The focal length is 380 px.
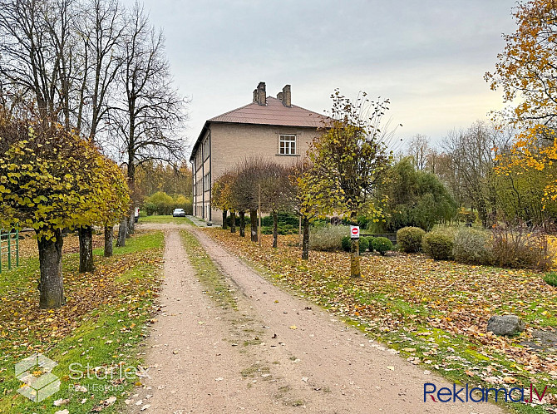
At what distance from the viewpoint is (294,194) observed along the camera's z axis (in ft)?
56.7

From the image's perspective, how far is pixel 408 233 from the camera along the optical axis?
58.3ft

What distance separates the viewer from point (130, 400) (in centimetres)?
395

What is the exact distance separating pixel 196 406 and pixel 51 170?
5.57 meters

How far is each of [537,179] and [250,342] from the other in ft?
73.6

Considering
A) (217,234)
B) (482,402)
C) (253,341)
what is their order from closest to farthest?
(482,402)
(253,341)
(217,234)

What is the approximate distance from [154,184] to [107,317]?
190 ft

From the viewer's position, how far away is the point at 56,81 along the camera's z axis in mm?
20812

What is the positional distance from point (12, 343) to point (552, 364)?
25.2 ft

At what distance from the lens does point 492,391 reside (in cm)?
406

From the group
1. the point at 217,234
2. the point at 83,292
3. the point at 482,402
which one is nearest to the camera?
the point at 482,402

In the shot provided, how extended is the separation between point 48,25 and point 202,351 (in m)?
20.9

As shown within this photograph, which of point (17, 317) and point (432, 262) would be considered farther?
point (432, 262)

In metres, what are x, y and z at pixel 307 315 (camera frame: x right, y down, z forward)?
(0.54, 2.05, 7.17)

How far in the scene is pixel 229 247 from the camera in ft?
63.5

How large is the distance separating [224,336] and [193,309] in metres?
1.81

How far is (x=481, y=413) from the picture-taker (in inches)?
143

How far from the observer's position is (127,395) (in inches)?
160

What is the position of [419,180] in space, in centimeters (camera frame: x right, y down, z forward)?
(957, -178, 2573)

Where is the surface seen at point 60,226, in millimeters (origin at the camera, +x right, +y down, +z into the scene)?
(-4249, 380, 7375)

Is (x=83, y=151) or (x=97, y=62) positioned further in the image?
(x=97, y=62)

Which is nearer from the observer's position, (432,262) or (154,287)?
(154,287)

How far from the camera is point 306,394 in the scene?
13.2ft
